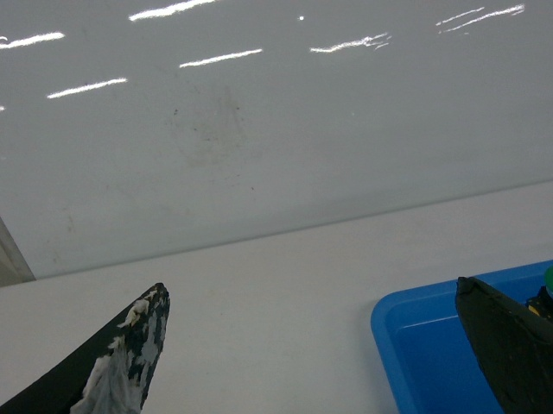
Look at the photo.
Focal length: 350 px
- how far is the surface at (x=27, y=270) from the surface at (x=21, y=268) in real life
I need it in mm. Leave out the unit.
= 9
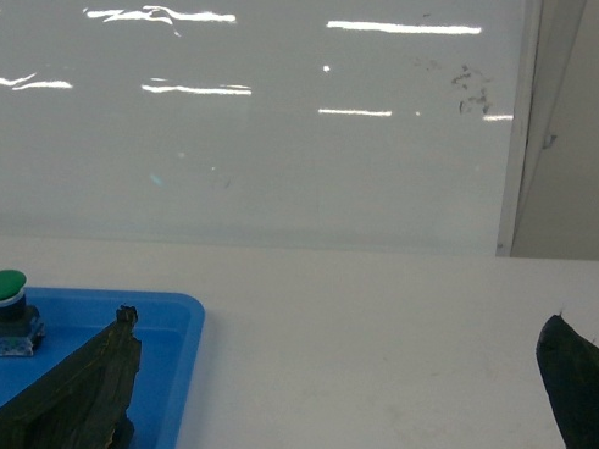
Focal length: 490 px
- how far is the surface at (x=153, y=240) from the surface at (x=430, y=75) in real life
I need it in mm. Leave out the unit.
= 416
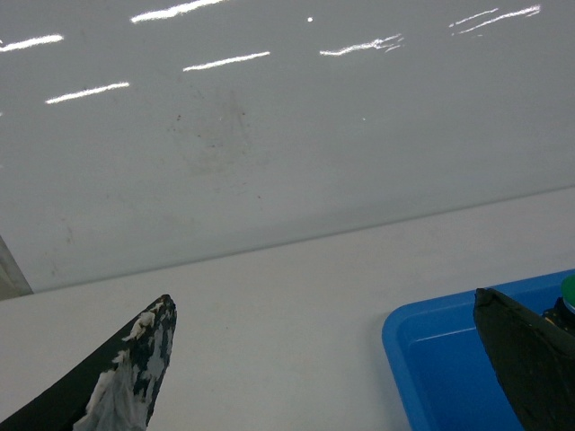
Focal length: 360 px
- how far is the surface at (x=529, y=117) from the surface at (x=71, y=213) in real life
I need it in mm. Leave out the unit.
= 607
